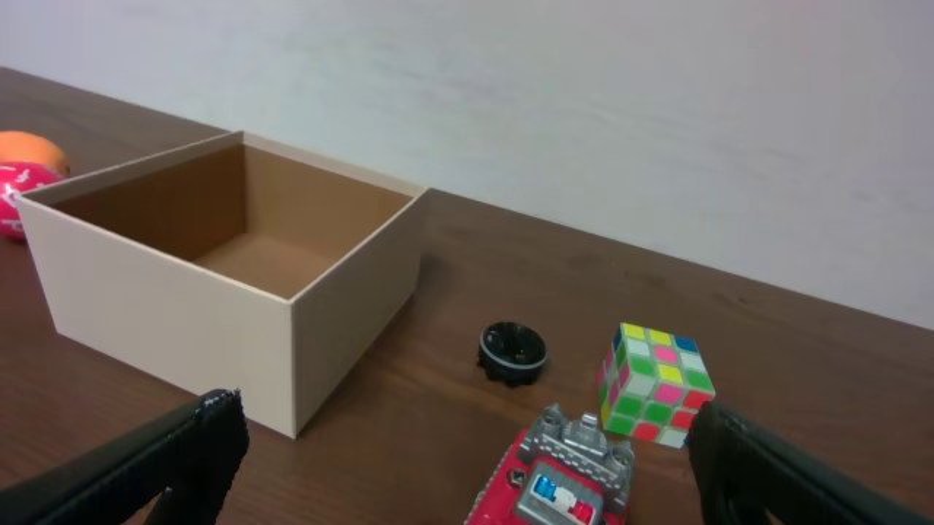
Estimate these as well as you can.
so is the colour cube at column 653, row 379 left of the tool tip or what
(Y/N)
N
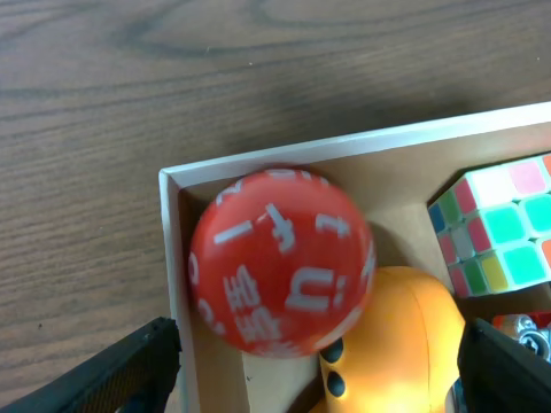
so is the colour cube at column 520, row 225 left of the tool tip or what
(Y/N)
N
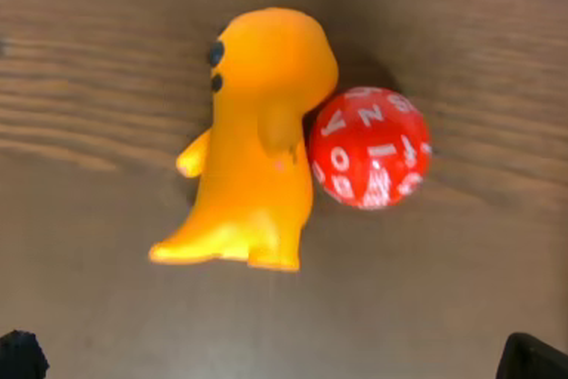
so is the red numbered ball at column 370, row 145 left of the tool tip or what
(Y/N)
N
